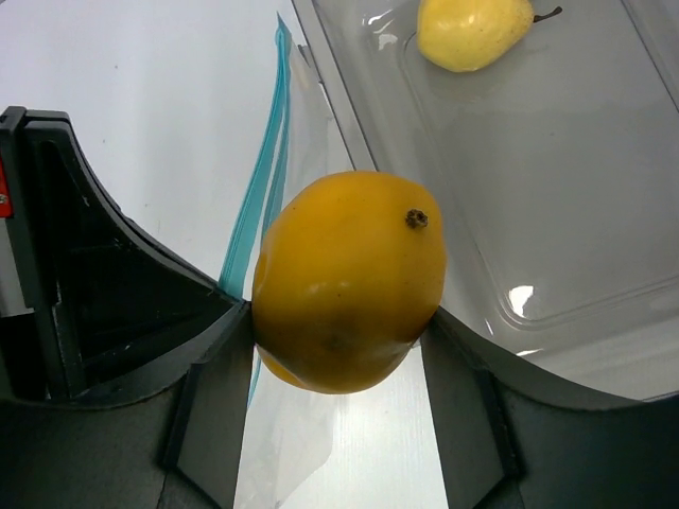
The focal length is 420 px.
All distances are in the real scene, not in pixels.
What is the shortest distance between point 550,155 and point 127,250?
0.336 metres

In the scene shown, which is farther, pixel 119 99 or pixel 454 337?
pixel 119 99

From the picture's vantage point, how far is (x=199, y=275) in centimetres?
16.9

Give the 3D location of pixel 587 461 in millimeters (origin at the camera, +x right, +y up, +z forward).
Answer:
(32, -26, 54)

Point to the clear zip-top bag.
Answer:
(302,159)

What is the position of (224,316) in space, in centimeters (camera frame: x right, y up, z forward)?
(-3.7, -1.8, 12.9)

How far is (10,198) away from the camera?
0.336ft

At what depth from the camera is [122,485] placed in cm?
6.2

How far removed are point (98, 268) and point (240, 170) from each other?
0.325 metres

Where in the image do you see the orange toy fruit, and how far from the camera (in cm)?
(350, 277), 10.9 cm

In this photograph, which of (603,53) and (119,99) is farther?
(119,99)

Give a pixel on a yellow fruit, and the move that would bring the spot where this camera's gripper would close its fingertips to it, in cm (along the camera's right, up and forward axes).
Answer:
[473, 30], offset (9.9, 19.0, 15.8)

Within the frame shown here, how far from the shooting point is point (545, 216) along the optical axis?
0.350 m

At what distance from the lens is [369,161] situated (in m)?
0.310

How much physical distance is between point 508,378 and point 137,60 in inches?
22.15

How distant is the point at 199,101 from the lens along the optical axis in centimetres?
46.3

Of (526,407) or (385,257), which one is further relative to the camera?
(385,257)

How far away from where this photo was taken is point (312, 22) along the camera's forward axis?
0.327 meters

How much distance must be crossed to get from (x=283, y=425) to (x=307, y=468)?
0.154ft

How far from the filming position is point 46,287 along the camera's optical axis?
11.7 centimetres
